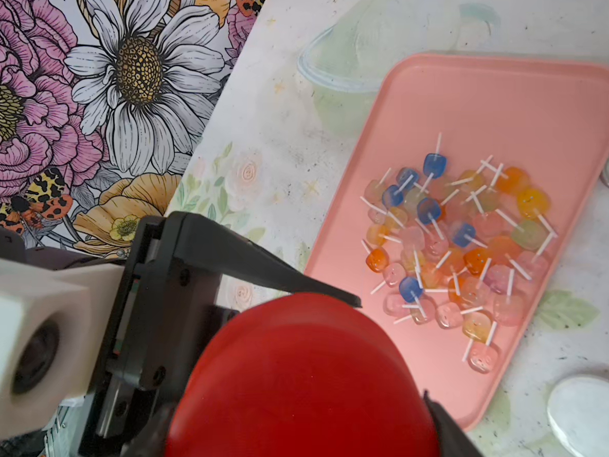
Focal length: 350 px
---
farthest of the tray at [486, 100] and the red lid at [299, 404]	tray
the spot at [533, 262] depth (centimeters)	27.9
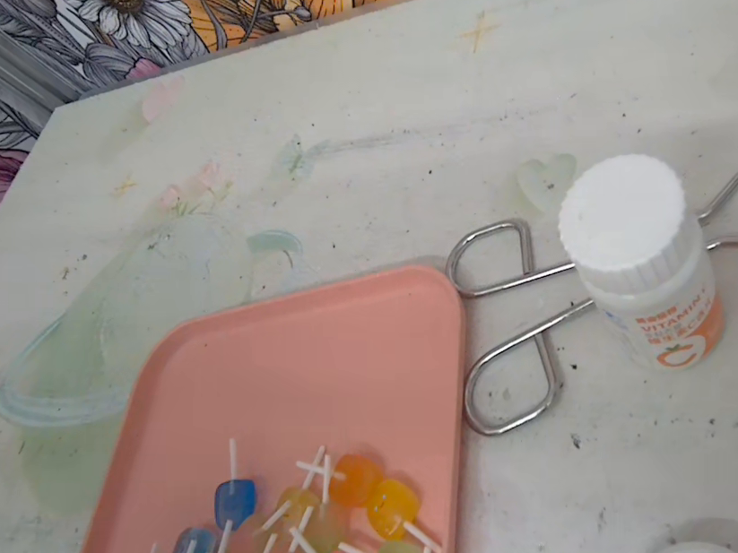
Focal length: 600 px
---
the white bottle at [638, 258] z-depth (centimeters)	16.7
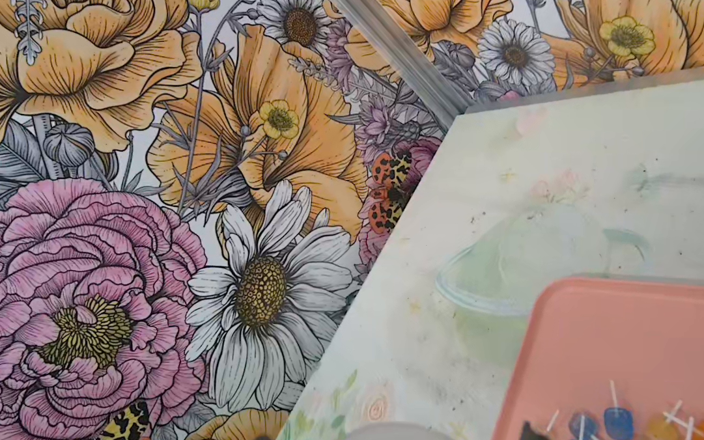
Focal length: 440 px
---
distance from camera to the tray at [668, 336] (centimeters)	33.4
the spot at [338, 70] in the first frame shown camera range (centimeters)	46.7
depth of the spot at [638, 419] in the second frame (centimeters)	22.4
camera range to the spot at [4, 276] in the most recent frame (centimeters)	57.4
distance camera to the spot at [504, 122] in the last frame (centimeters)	66.2
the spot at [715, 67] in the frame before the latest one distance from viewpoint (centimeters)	27.3
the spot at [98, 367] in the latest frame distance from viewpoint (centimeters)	62.4
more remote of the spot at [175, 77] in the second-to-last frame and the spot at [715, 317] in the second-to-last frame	spot at [175, 77] in the second-to-last frame
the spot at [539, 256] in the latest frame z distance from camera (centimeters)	48.3
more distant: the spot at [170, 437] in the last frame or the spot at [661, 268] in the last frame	spot at [170, 437] in the last frame
